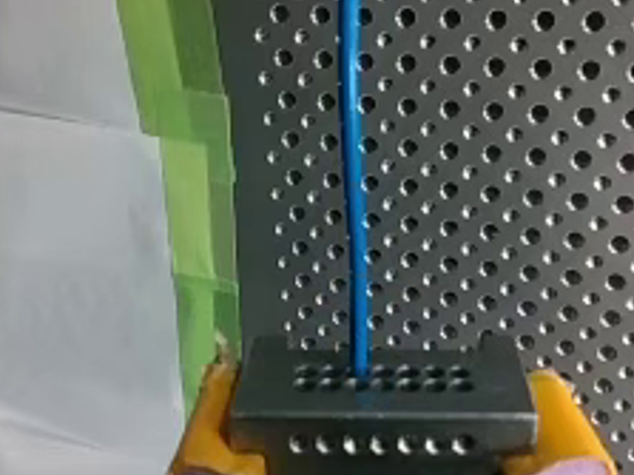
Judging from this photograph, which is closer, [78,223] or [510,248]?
[510,248]

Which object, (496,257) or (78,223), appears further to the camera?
(78,223)

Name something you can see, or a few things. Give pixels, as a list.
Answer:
- connector (385,413)

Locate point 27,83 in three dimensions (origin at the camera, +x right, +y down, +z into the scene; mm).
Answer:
(-154, -81, 472)

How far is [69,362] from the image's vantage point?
56.8cm

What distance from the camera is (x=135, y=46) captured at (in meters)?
0.43

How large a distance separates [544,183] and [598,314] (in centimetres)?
7.3

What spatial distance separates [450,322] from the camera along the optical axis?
44.0cm

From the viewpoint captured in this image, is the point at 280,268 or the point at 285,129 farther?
the point at 280,268

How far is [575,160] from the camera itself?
383 millimetres

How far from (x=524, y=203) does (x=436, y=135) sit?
0.05 meters

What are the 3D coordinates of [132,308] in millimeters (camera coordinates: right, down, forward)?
(-110, 43, 519)

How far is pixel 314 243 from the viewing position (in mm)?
448

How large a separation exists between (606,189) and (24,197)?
0.33 meters

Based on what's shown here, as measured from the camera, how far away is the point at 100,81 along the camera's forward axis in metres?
0.45

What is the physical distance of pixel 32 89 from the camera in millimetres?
471

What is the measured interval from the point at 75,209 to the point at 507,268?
0.25 metres

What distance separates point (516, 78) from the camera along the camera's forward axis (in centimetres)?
37.4
